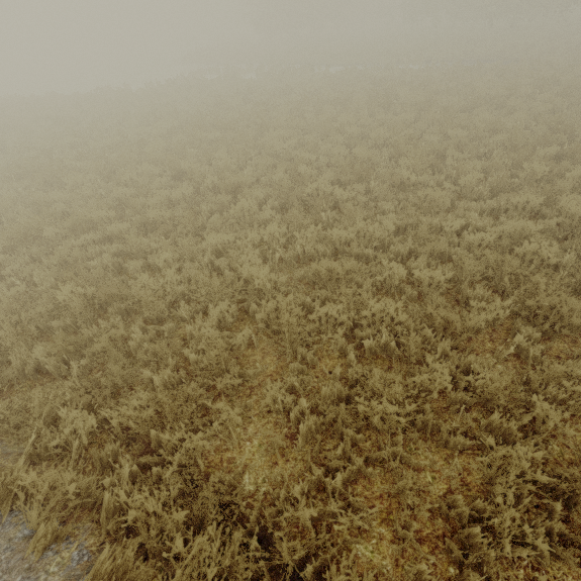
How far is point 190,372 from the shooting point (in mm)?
4693

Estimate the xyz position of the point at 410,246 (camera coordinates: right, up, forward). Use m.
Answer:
(2.29, 0.83, 6.08)

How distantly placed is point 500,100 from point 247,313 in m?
13.7

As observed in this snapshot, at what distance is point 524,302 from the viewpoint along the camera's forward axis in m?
4.38

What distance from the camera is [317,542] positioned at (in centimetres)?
278

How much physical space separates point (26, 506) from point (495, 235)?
24.6 ft

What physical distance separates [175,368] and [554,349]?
17.3 feet

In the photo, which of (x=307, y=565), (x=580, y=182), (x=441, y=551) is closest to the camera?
(x=307, y=565)

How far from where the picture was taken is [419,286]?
5.62 metres

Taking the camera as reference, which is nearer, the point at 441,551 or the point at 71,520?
the point at 441,551

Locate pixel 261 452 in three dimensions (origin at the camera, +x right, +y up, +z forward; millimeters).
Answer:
(-309, -1747, 3448)

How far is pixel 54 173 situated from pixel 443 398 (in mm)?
12304

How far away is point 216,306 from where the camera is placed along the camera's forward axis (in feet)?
16.4

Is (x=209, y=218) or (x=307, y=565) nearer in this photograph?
(x=307, y=565)

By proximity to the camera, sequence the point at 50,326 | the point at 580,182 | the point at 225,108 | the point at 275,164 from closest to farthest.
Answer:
the point at 50,326 → the point at 580,182 → the point at 275,164 → the point at 225,108

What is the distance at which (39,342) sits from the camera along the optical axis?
5.16 meters

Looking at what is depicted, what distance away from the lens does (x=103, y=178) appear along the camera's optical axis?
34.3 feet

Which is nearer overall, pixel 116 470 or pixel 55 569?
pixel 55 569

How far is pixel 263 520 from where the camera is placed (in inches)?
118

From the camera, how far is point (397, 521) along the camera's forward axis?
2894 millimetres

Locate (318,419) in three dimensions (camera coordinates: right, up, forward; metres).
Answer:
(0.33, -1.47, 3.62)
